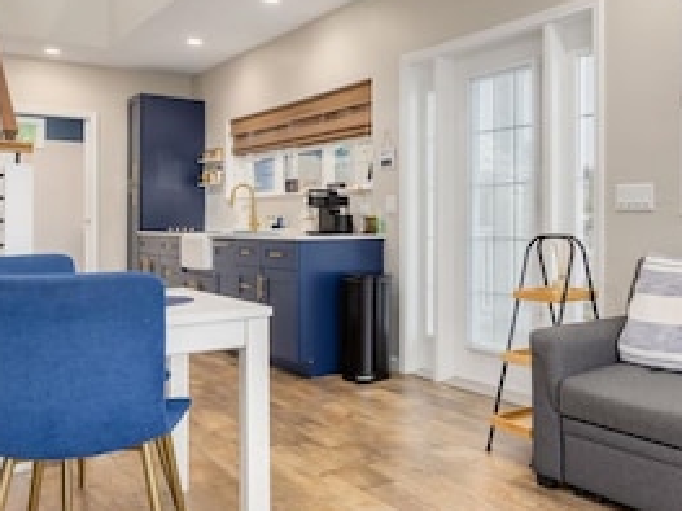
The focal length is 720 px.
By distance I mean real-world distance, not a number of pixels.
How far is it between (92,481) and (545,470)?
6.07 ft

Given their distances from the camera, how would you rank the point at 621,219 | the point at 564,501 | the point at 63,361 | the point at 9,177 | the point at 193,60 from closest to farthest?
the point at 63,361
the point at 564,501
the point at 621,219
the point at 9,177
the point at 193,60

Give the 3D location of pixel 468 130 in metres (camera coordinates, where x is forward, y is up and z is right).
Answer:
(4.51, 0.80, 0.83)

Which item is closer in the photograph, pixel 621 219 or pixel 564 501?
pixel 564 501

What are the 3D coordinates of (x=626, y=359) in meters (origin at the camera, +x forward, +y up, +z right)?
(2.70, -0.42, 1.14)

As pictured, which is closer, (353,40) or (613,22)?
(613,22)

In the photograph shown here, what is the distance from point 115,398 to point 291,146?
4.64 metres

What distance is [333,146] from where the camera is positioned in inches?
234

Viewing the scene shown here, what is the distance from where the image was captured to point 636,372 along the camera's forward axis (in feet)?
8.40

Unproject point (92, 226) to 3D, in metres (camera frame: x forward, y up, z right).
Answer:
(8.10, 0.31, -2.34)

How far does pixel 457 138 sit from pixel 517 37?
82 centimetres

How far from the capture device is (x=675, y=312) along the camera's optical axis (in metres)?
2.55

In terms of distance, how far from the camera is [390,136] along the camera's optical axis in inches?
196

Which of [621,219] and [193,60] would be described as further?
[193,60]

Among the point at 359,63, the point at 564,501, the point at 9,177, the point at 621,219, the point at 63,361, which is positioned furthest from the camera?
the point at 359,63

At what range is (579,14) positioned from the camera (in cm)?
346

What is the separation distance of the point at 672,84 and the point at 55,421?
2.60m

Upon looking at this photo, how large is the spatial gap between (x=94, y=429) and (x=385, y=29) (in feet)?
12.2

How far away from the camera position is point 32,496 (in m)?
2.33

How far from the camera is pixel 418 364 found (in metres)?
4.93

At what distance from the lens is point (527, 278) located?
403 cm

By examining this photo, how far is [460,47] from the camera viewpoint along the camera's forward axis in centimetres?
431

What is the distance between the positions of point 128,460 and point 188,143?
4.91 metres
